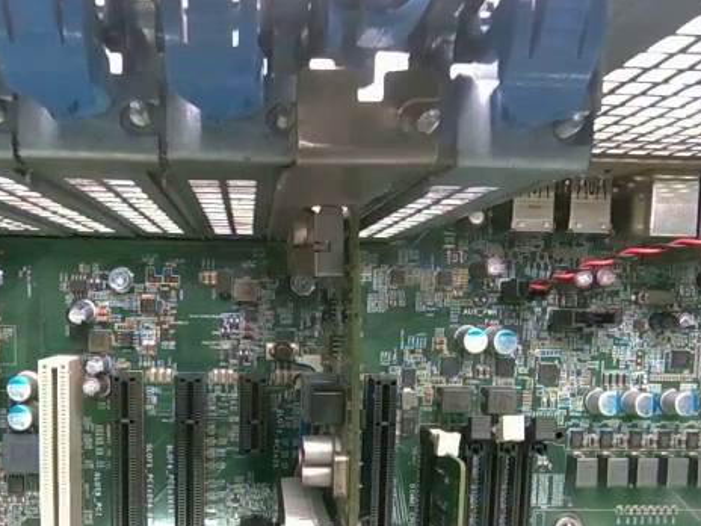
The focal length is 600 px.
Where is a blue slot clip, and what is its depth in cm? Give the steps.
Location: (215, 44)
Opposite edges: (165, 51), (257, 43)
Size in the image = √((257 − 165)² + (51 − 43)²) = 92 px
Real size ≈ 1.1 cm
Distance from the camera = focal length × real size / size in the image = 600 × 1.1 / 92 = 7.2 cm
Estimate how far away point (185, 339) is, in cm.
19.3
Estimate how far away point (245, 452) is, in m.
0.193
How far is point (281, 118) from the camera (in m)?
0.083
